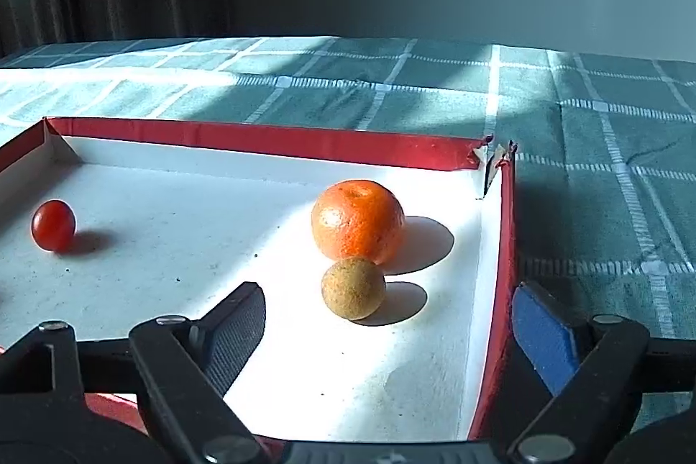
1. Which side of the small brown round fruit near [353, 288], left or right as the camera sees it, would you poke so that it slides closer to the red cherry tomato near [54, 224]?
Right.
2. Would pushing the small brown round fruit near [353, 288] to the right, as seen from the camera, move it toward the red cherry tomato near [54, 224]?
No.
